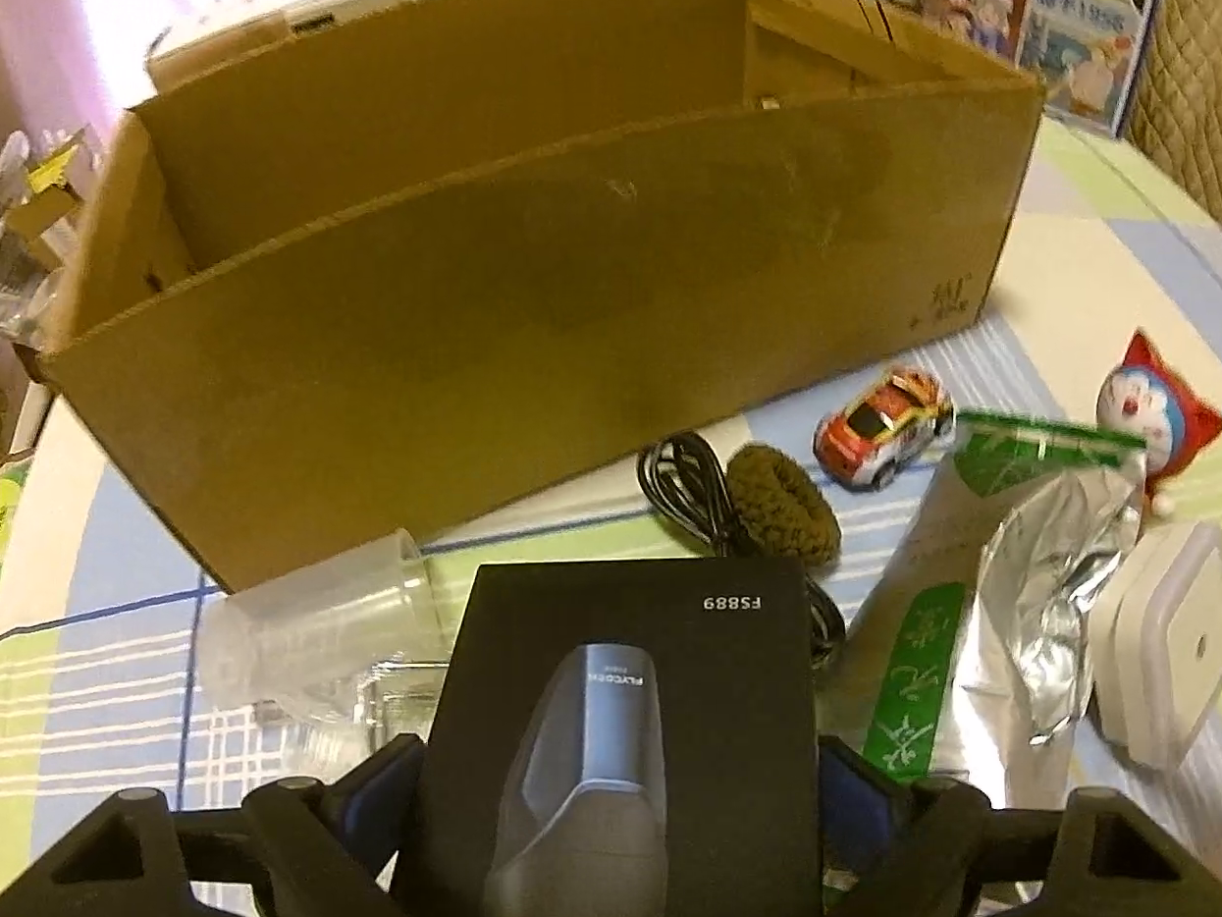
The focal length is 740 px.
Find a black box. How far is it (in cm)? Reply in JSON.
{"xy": [618, 783], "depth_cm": 12.3}
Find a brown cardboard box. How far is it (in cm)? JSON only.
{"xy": [411, 265], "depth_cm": 16.1}
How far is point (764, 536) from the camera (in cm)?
22.2
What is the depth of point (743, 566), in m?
0.159
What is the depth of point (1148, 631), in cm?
15.9
